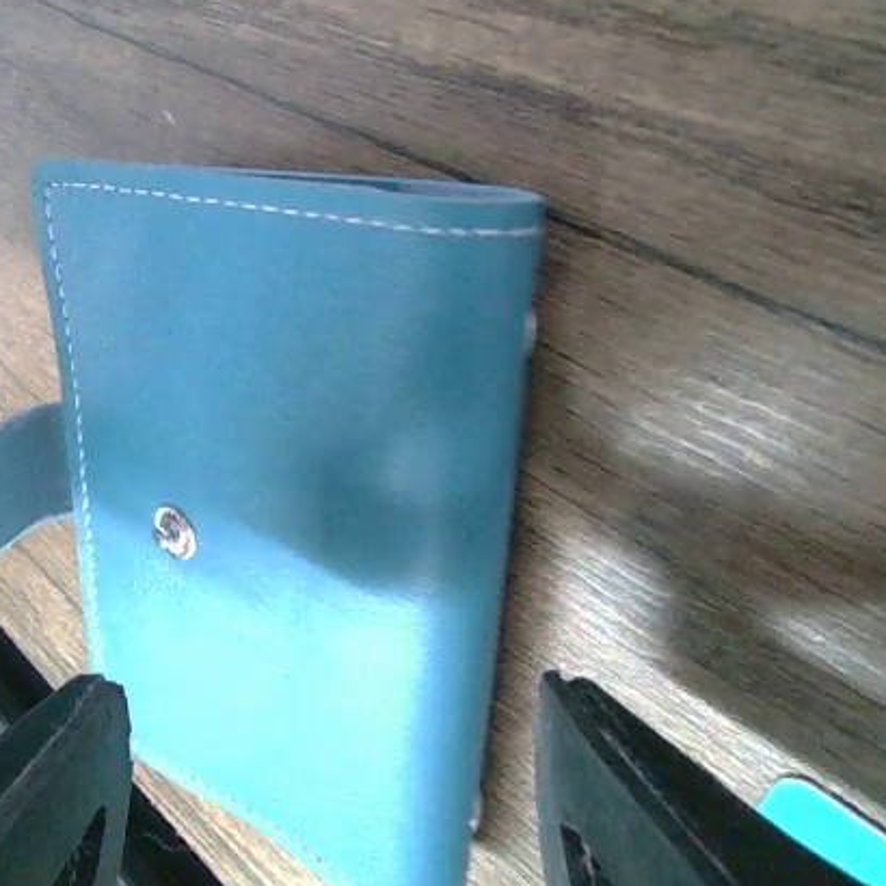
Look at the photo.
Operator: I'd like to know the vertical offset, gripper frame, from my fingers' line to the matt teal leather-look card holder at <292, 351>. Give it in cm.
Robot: The matt teal leather-look card holder at <292, 351> is 3.5 centimetres up.
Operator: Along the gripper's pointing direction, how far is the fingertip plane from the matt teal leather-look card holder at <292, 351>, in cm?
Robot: About 2.6 centimetres along the axis.
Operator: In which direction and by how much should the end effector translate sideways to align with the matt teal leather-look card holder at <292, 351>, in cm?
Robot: Roughly 0.5 centimetres to the left.
